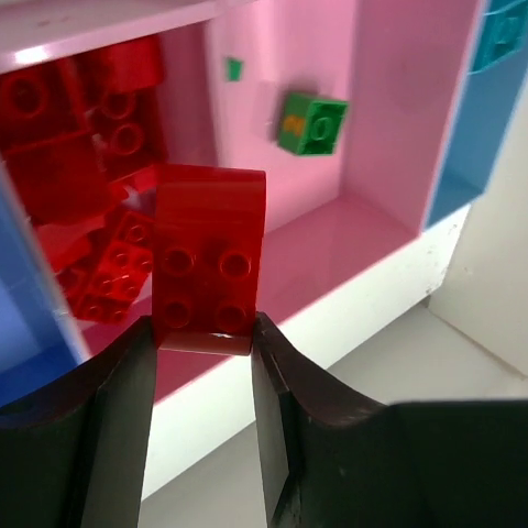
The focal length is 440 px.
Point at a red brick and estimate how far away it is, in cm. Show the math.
Location: (207, 260)
Endpoints: (198, 350), (213, 167)
Apparent size = √((213 - 198)² + (350 - 167)²) = 184 px
Physical size ≈ 5.6 cm
Distance from the camera = focal length · physical size / apparent size = 440 · 5.6 / 184 = 13.4 cm
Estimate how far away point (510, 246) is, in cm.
48.4
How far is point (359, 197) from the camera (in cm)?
31.4
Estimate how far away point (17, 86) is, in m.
0.141
